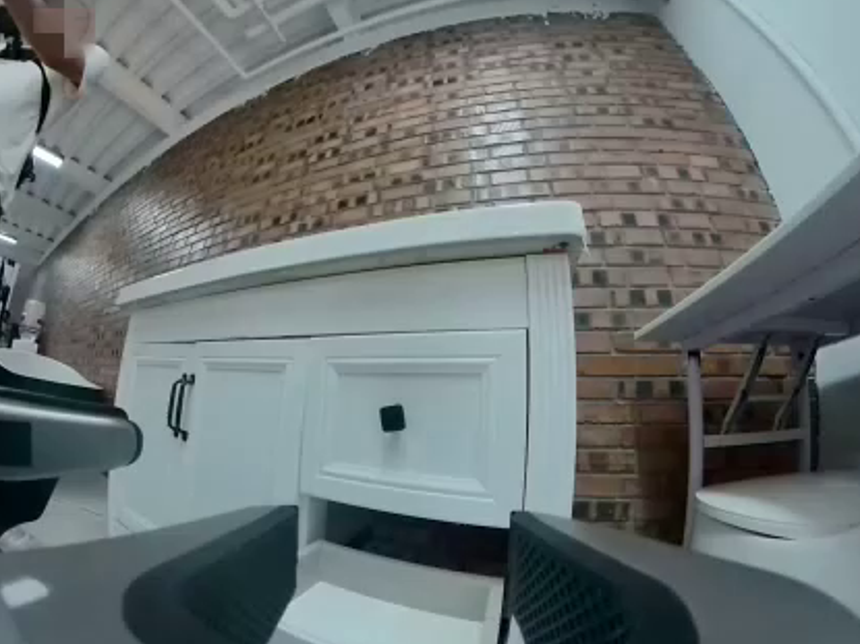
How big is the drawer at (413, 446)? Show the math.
Physical span: about 21.0 cm
Edge pixels: (411, 513), (419, 333)
Span in pixels = sqrt((419 - 411)^2 + (513 - 333)^2) = 180 px
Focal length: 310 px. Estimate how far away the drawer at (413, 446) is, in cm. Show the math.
Distance = focal length * physical span / span in pixels = 310 * 21.0 / 180 = 36.2 cm
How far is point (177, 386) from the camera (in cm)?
52.8
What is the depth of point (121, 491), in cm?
58.3
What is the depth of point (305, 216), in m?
1.165
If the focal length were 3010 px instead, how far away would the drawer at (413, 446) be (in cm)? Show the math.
Distance = focal length * physical span / span in pixels = 3010 * 21.0 / 180 = 351.2 cm
